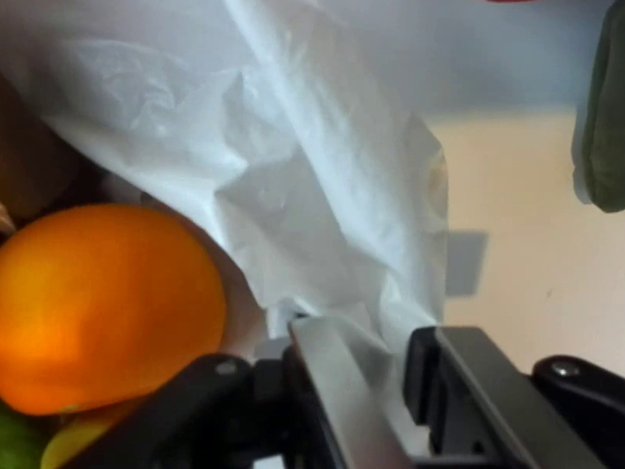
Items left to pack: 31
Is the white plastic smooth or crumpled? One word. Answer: Crumpled
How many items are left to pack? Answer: 31 items
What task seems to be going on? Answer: Handling a plastic bag
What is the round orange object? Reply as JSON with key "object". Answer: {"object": "fruit"}
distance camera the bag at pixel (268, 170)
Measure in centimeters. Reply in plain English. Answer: Somewhere near 16.4 centimetres.
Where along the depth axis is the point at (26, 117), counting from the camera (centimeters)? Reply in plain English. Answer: Its depth is about 16.0 centimetres.
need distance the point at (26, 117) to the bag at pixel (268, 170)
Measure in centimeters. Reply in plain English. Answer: It comes to 7.2 centimetres.
